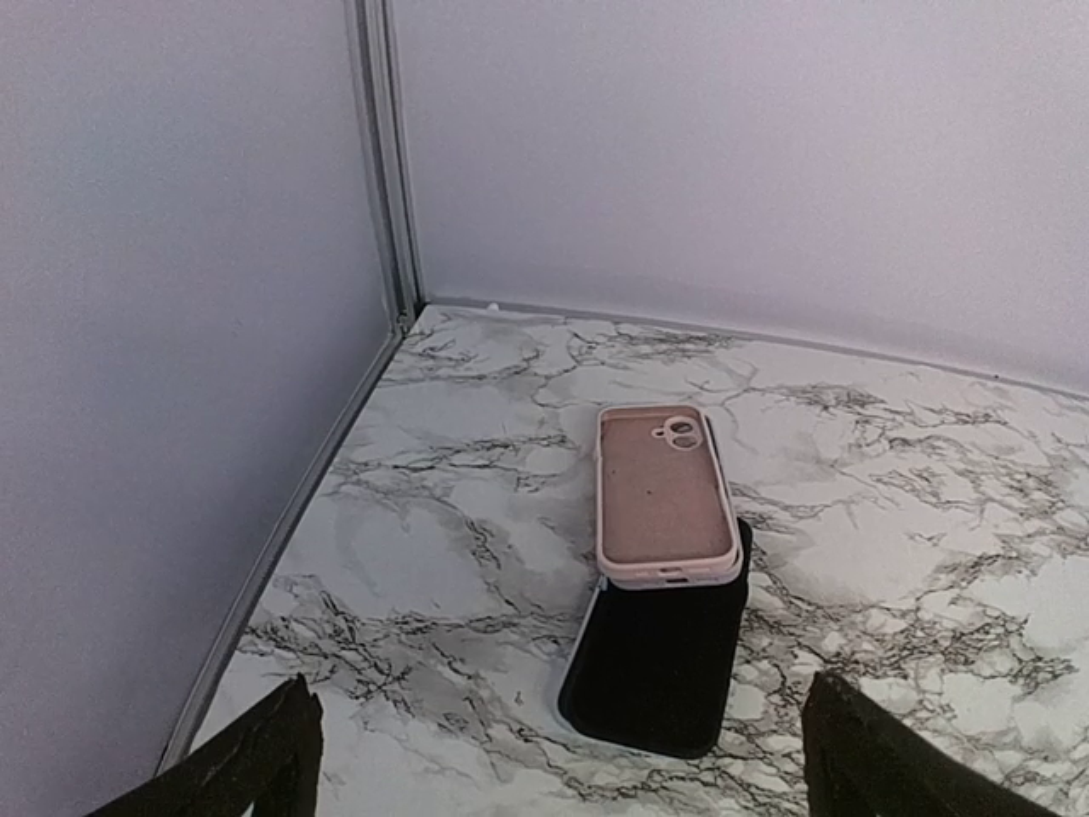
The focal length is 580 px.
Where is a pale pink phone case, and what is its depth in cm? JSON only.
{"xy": [667, 523], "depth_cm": 31.8}
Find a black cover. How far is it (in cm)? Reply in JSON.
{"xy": [652, 664], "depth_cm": 27.2}
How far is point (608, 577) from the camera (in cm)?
30.1
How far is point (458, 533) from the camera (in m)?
0.357
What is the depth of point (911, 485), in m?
0.380
